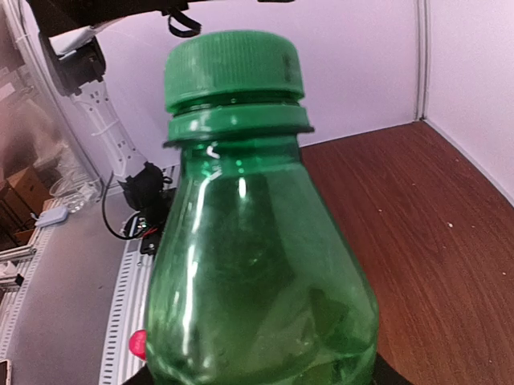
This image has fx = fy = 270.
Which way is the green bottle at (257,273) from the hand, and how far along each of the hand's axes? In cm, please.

left by 0.2 centimetres / up by 5.0 centimetres / back by 2.0 centimetres

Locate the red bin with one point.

I can't see the red bin here.

